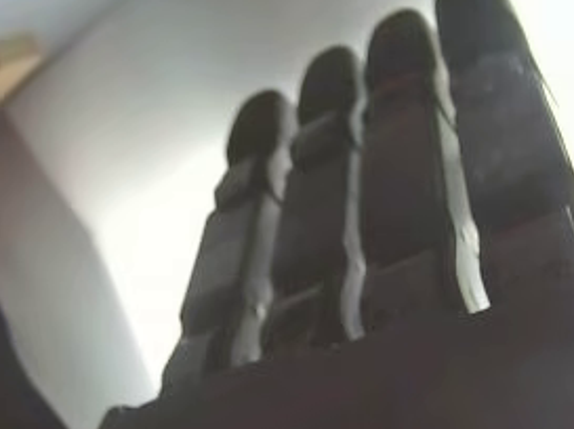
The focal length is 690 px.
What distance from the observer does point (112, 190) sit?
45.4cm

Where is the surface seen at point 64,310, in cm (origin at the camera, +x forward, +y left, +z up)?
(50.4, 16.6, -7.1)

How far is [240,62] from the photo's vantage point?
1.251 ft

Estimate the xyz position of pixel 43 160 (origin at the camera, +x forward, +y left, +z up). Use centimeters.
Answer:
(47.0, 16.8, 3.7)

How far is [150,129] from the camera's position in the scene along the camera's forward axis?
423mm

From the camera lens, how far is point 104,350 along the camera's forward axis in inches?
19.93

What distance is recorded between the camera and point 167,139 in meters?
0.422

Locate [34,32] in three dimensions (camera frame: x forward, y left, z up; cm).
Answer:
(36.3, 13.3, 9.6)

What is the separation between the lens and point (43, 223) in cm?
48.4

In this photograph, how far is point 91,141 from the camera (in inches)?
17.56

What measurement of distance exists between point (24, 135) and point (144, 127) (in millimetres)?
104

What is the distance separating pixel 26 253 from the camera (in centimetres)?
49.5

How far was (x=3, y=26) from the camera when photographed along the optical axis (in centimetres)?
33.2
